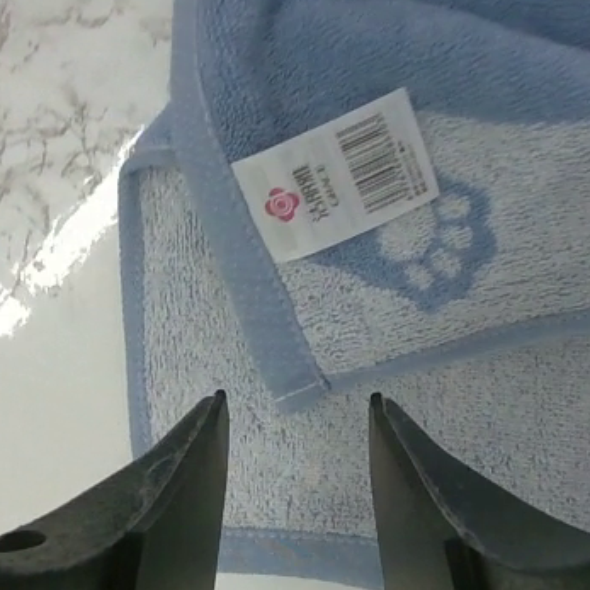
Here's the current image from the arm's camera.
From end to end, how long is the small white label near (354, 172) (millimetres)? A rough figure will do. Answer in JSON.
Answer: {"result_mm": 50}
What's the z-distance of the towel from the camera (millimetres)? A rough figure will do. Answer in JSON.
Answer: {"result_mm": 197}
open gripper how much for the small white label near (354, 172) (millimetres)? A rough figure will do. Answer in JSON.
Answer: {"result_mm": 31}
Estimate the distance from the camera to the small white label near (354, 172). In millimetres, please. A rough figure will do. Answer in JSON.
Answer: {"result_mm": 180}
